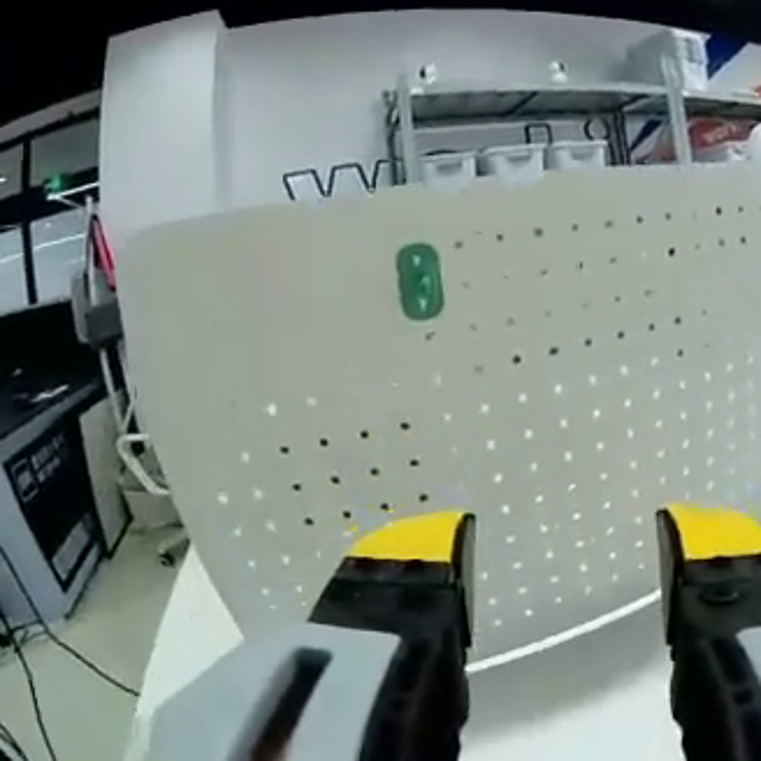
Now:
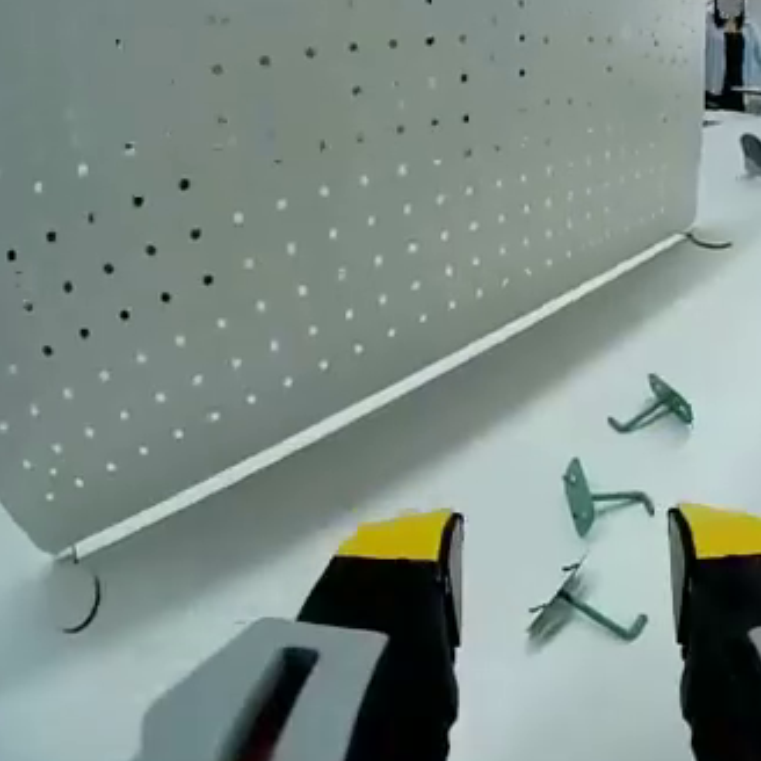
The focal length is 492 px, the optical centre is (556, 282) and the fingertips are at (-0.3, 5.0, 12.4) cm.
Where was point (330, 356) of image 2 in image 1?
[530, 585]
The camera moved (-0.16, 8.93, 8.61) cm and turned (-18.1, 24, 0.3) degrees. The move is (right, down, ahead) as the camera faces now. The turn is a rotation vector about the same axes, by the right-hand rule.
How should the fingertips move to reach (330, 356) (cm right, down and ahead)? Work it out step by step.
In image 1: (530, 585)
Lens distortion: too large to triangulate
Estimated depth ~ 27.9 cm
Right of the camera ~ -13.9 cm
Down from the camera ~ 4.6 cm
Offset = (right, down, depth) - fingertips = (-13.9, 4.6, 27.9) - (-0.3, 5.0, 12.4) = (-13.6, -0.4, 15.5) cm
Is that point where the fingertips would close? no
